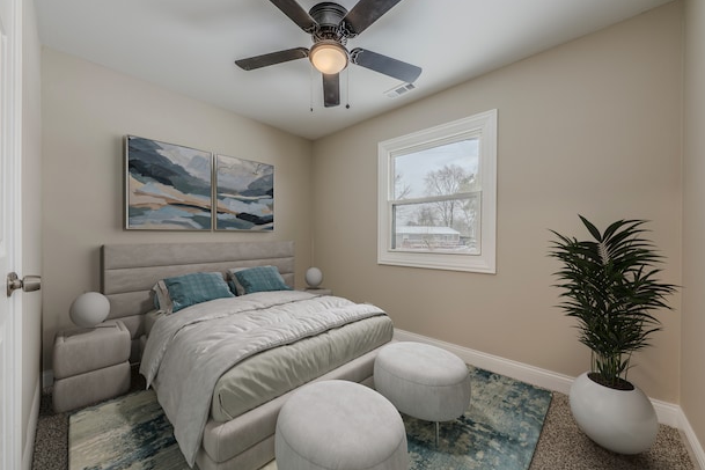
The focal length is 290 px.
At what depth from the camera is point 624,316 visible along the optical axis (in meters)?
1.67

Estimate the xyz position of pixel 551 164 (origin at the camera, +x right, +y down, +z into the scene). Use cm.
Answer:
(162, -57, 238)

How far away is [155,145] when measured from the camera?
288 centimetres

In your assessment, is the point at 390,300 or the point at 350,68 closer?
the point at 350,68

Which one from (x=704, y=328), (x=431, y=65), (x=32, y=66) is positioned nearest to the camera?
(x=704, y=328)

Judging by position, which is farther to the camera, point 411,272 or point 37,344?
point 411,272

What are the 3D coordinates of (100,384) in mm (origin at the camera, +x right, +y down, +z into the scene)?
(-1832, 1090, 2151)

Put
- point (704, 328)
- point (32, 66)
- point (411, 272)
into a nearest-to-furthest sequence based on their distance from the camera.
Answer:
point (704, 328) → point (32, 66) → point (411, 272)

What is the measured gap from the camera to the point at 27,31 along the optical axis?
1638mm

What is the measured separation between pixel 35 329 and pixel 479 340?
11.2ft

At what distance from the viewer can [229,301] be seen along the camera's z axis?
2.58 meters

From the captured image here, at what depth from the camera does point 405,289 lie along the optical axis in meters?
3.36

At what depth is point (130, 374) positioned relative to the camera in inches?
89.8

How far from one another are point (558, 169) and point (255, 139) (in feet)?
10.7

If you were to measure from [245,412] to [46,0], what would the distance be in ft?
9.34

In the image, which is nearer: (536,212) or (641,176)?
(641,176)

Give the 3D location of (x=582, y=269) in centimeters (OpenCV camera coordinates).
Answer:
(138, 20, 175)

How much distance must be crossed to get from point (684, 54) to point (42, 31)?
4.44 m

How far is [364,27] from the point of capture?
1769 mm

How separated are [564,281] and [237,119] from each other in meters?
3.76

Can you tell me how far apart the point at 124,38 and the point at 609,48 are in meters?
3.62

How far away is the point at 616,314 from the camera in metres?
1.65

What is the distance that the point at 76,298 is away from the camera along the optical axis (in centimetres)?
241
